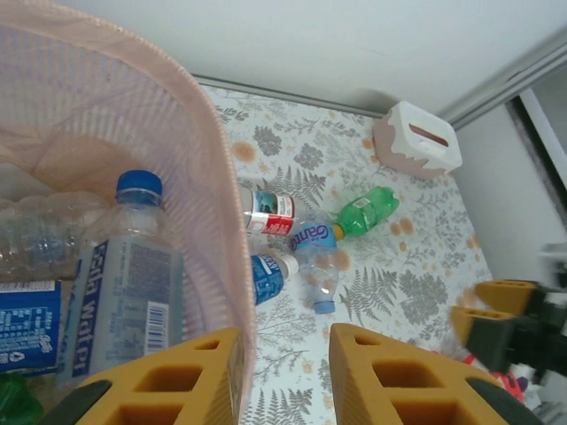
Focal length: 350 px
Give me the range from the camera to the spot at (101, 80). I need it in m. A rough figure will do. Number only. 0.22
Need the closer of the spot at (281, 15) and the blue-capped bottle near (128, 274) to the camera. blue-capped bottle near (128, 274)
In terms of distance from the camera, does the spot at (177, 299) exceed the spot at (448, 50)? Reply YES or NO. NO
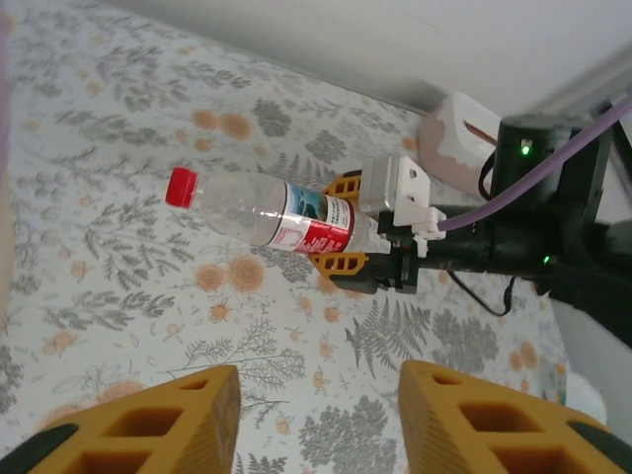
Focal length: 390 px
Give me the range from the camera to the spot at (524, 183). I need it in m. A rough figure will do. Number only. 0.24
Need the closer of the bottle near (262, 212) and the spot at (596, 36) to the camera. bottle near (262, 212)
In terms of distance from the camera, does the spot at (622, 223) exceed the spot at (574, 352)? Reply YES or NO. NO
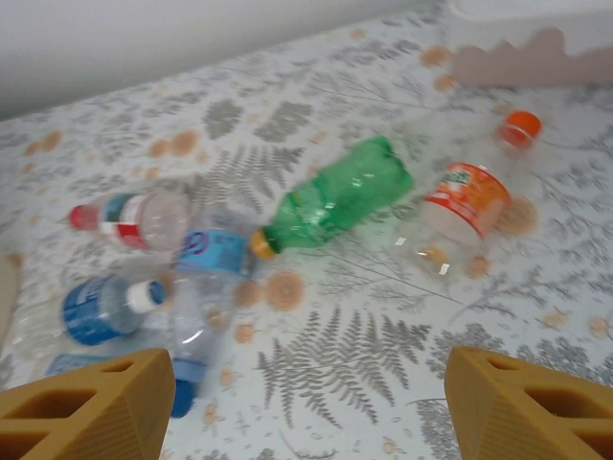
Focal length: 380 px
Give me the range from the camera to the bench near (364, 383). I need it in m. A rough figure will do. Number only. 0.31
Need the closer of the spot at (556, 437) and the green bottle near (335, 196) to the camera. spot at (556, 437)
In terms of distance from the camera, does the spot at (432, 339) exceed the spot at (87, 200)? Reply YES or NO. NO
